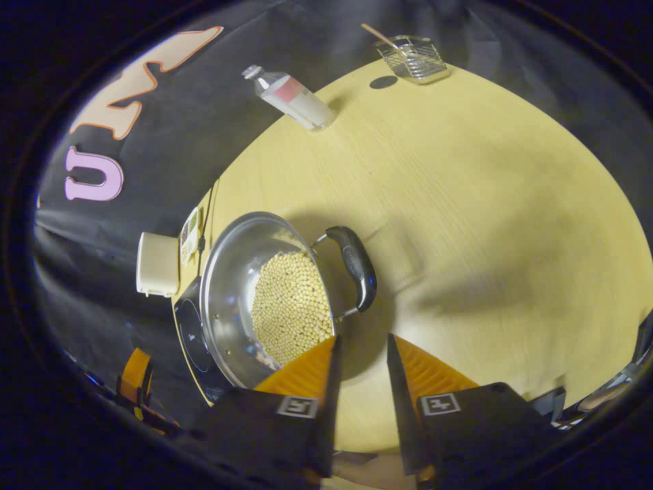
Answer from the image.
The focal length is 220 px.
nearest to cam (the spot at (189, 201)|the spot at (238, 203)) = The spot at (238, 203)
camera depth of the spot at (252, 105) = 39.3 cm
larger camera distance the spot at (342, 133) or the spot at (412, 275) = The spot at (342, 133)
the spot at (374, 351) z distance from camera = 20.8 cm
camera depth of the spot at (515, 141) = 15.0 cm
